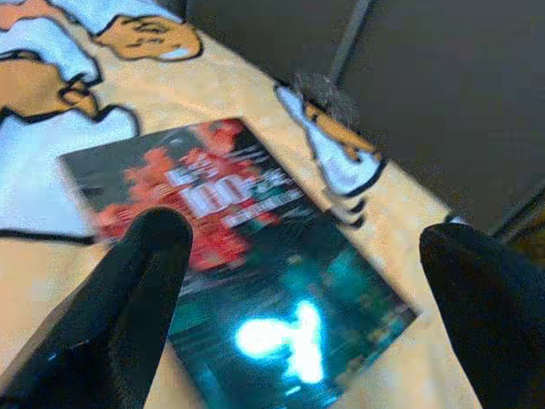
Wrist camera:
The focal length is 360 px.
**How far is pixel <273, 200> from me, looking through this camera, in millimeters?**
252mm.

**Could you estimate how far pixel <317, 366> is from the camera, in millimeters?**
185mm.

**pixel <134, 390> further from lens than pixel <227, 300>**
No.

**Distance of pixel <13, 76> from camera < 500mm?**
Yes.

